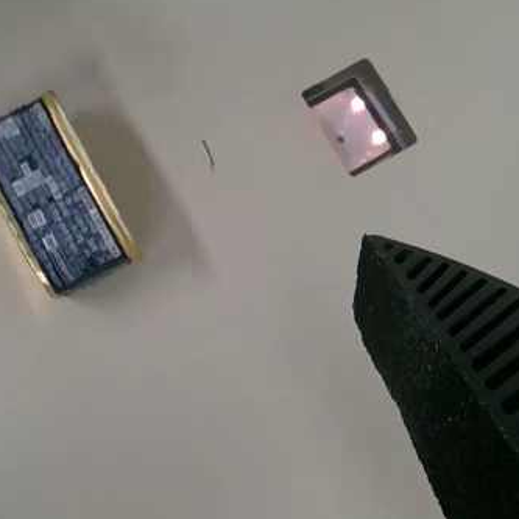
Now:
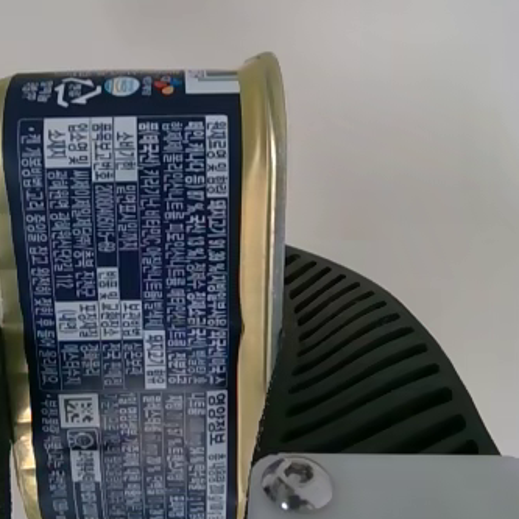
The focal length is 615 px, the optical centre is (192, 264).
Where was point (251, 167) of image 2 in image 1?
moved
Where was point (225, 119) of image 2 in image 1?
moved
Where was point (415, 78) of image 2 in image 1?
hidden
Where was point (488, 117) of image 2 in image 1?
hidden
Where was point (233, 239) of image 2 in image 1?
moved
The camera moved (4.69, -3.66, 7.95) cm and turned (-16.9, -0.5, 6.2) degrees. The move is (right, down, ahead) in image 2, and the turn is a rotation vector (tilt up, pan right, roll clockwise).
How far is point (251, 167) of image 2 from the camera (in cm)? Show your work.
In image 1: it moved, so can't triangulate
Estimated depth ≈ 9.0 cm
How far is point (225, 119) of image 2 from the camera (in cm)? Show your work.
In image 1: it moved, so can't triangulate
Estimated depth ≈ 8.8 cm
